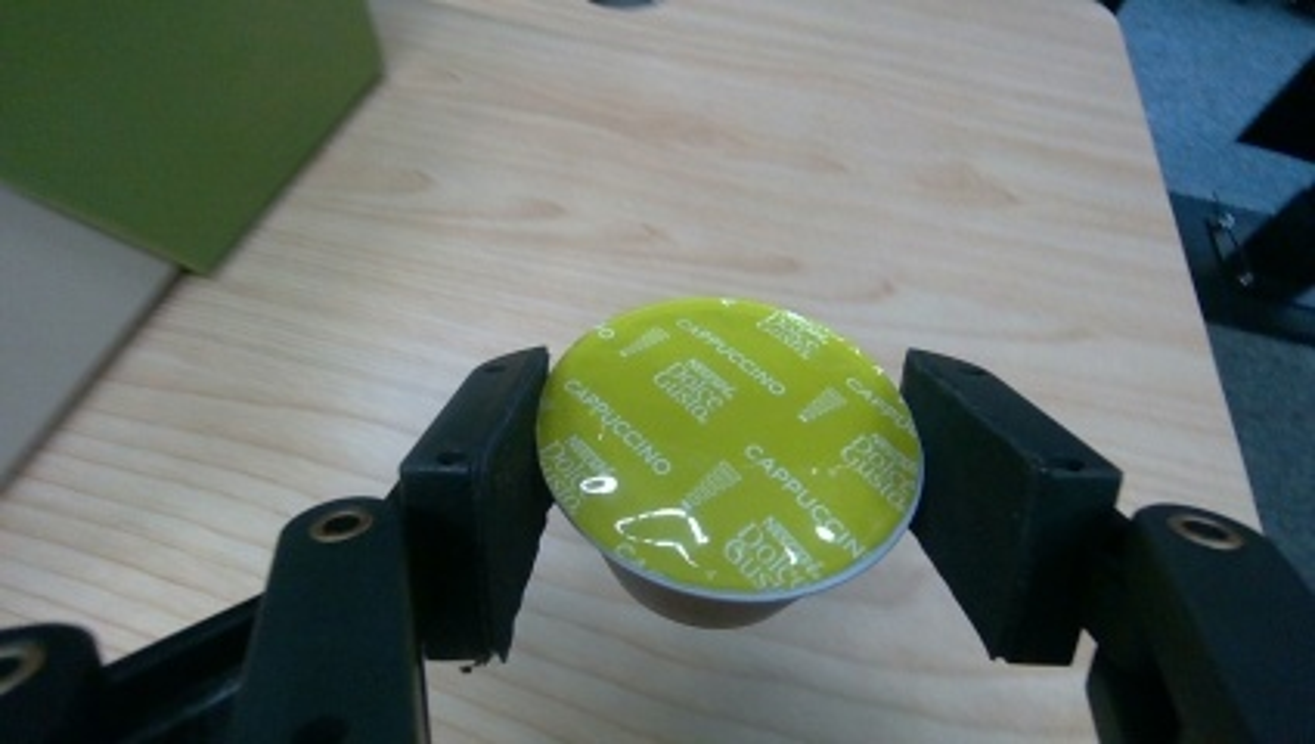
the yellow lid z distance from camera (centimetres) ... 7.9
width across the yellow lid (centimetres) ... 4.6
